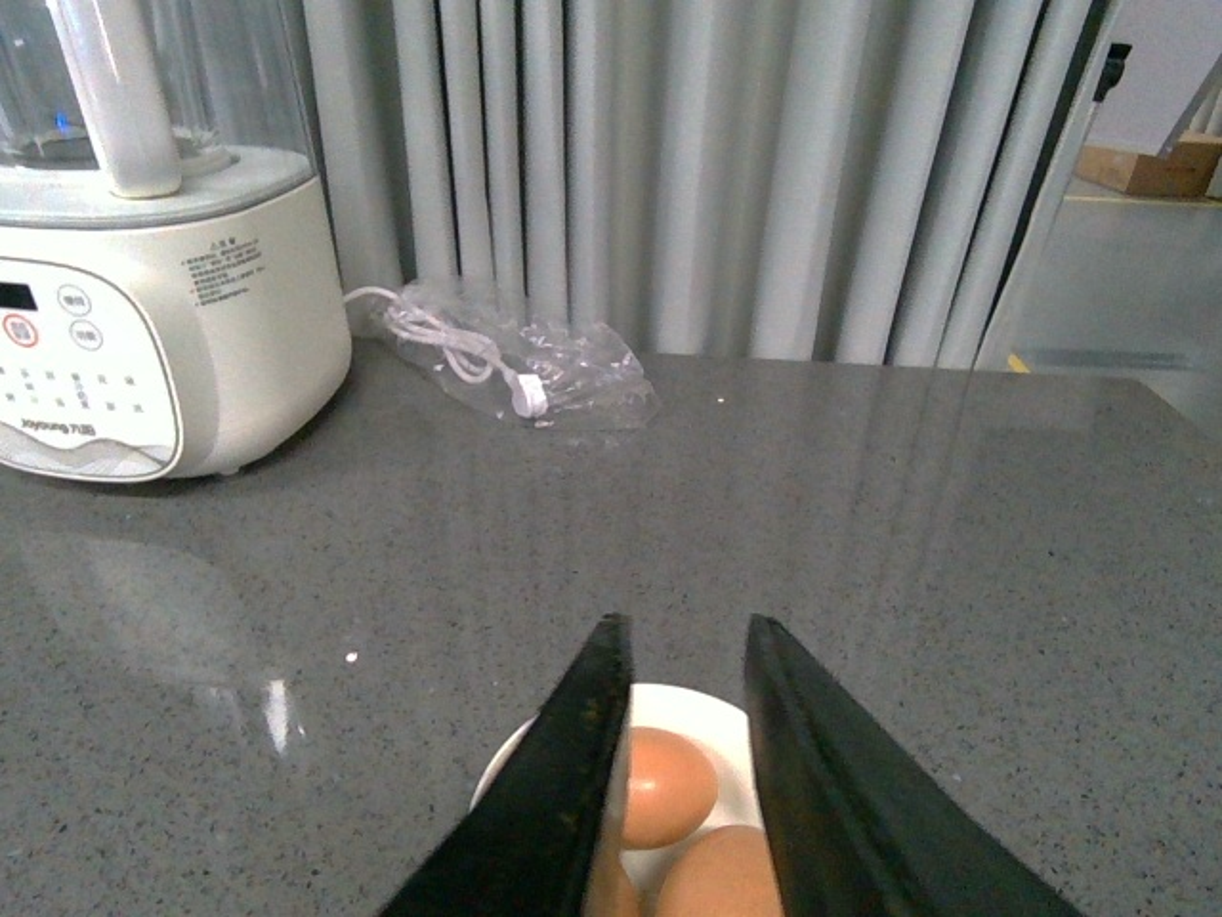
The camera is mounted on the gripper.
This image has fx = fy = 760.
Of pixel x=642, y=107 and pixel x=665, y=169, pixel x=642, y=107 is higher.
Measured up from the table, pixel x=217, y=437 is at 4.4 centimeters.
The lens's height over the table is 27.4 centimeters.
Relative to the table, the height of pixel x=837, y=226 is 10.9 centimeters.
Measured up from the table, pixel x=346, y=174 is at 14.2 centimeters.
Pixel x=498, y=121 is 18.4 centimeters above the table.
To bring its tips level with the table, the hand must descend 20.2 centimeters.
